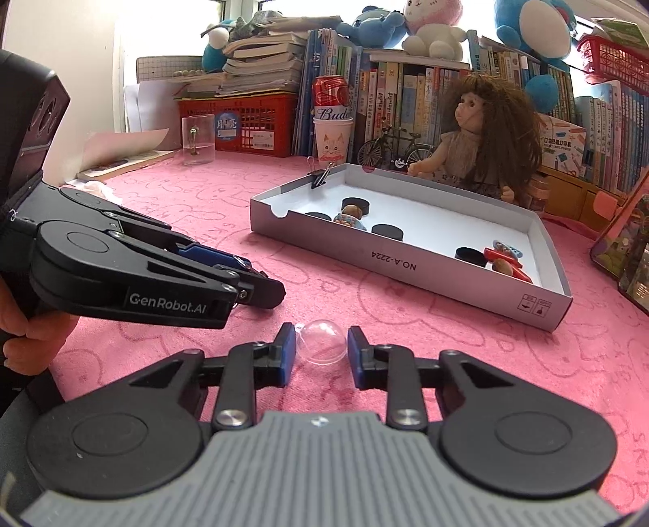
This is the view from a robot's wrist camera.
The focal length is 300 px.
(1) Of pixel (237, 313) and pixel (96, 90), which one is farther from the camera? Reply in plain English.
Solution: I'd go with pixel (96, 90).
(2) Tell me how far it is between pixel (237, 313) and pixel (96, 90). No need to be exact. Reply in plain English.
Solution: Roughly 727 mm in a straight line.
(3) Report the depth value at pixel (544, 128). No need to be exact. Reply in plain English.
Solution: The camera is 400 mm from pixel (544, 128).
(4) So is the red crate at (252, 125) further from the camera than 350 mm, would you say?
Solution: yep
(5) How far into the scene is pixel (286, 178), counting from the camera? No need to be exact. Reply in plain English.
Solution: About 492 mm.
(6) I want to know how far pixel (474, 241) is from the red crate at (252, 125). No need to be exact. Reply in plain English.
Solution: Roughly 564 mm in a straight line.
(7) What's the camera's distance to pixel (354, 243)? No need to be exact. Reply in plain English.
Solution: I'd say 247 mm.
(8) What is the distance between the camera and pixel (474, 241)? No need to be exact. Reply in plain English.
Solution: Pixel (474, 241) sits about 320 mm away.
